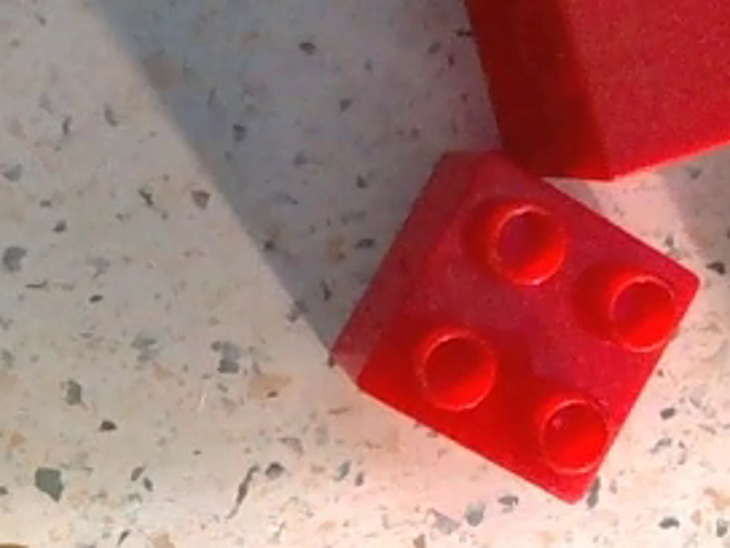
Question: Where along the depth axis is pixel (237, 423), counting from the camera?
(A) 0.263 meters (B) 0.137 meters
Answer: (B) 0.137 meters

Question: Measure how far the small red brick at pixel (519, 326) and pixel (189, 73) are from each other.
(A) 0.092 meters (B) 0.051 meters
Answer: (B) 0.051 meters

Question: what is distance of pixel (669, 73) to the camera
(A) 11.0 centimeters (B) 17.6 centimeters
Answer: (A) 11.0 centimeters

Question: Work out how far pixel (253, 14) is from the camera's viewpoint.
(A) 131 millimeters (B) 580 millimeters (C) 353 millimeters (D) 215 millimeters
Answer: (A) 131 millimeters

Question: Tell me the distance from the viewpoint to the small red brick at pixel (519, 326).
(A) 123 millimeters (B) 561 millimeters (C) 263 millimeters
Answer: (A) 123 millimeters

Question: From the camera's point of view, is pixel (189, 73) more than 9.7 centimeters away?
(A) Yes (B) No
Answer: (A) Yes

